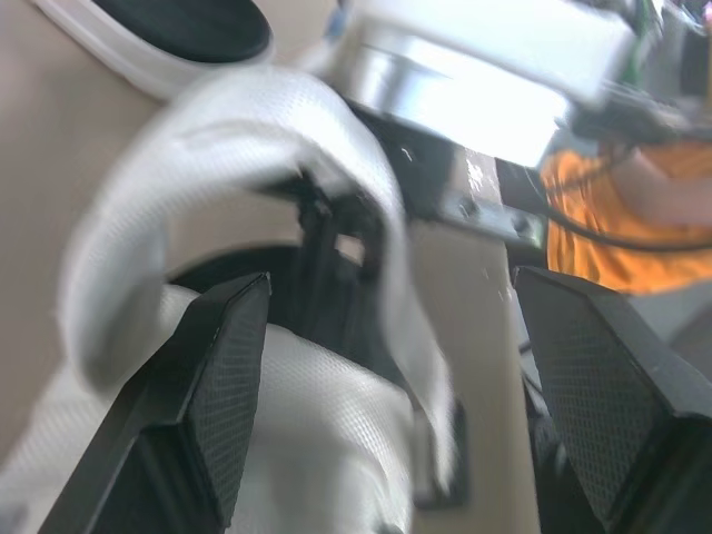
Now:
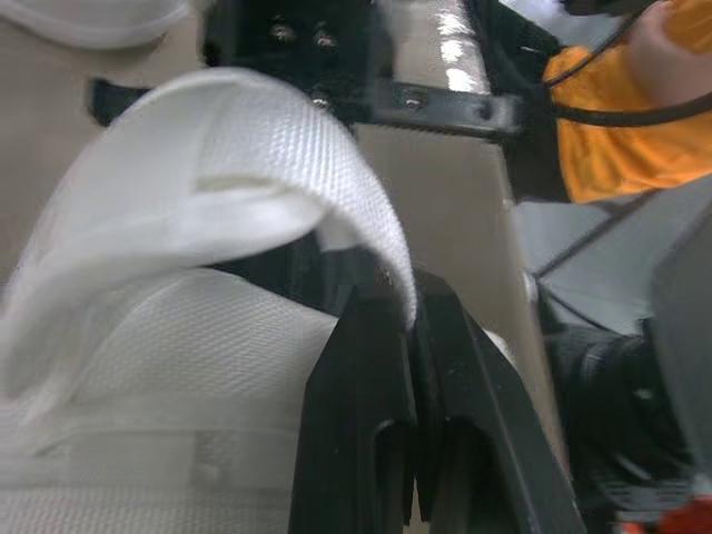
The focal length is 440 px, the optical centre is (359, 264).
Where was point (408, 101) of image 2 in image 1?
[463, 205]
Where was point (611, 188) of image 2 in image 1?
hidden
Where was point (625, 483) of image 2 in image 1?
out of view
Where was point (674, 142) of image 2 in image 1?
[650, 253]
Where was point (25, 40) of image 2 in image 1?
[124, 90]
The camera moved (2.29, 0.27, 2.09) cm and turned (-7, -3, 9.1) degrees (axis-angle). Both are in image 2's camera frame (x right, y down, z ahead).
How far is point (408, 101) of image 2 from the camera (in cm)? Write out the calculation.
In image 1: (463, 205)
Lens distortion: small
With the camera's turn undone = (463, 205) rotated by (7, 3, -9.1) degrees = (475, 130)
Parallax in x = 475 − 408 = 67 px
Pixels from centre = 475 − 359 = 116 px
Depth = (focal length × move right − pixels from centre × move ahead) / parallax = (440 × 2.29 − 116 × 2.09) / 67 = (1007.6 − 242.44) / 67 = 765.16 / 67 = 11.4 cm
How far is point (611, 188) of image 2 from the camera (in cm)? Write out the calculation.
In image 1: hidden, so can't triangulate
Depth by eye ≈ 84.9 cm
